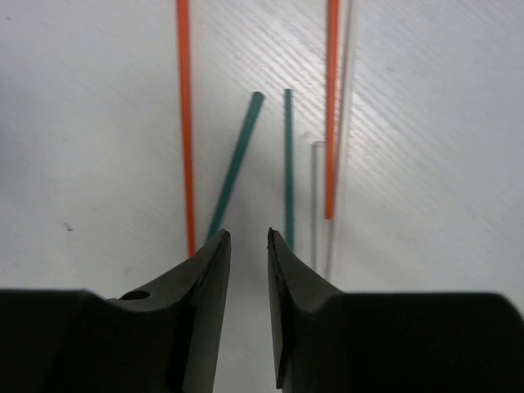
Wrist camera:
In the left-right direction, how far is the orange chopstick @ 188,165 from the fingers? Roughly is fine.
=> 4 centimetres to the left
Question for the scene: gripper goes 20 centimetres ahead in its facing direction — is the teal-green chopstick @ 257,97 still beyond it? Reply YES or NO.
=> NO
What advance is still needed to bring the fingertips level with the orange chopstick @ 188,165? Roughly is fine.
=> 6 centimetres
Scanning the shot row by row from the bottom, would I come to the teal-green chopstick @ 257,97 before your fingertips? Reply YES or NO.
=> NO
